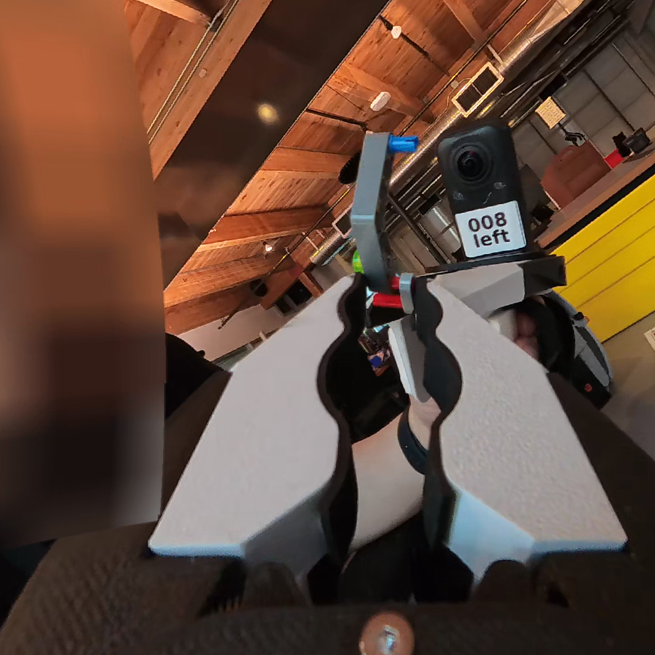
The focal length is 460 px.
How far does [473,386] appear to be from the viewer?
8.8 cm

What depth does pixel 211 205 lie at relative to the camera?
14.022 ft

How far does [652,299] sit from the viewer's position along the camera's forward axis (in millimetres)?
449

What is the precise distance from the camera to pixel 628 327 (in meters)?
0.473

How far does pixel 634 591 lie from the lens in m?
0.053
